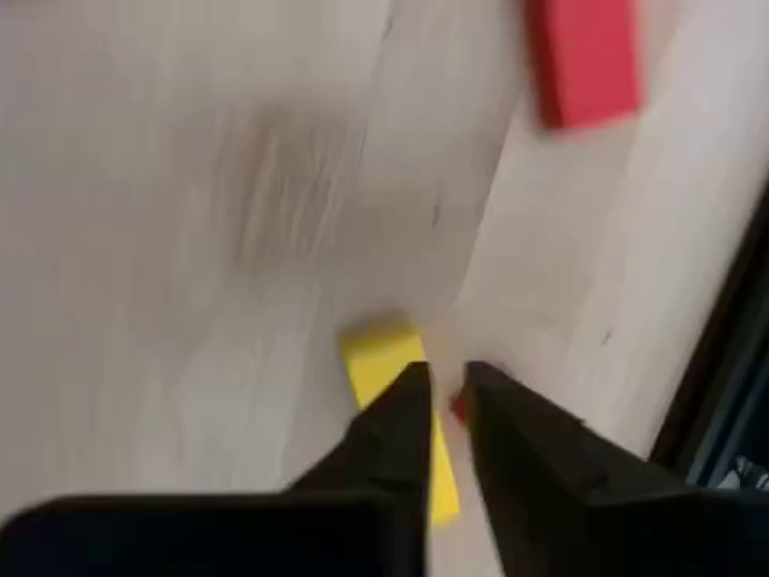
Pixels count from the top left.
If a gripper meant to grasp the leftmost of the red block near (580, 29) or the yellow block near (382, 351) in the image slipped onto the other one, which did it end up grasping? the red block
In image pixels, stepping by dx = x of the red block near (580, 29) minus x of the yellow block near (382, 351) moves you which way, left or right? right
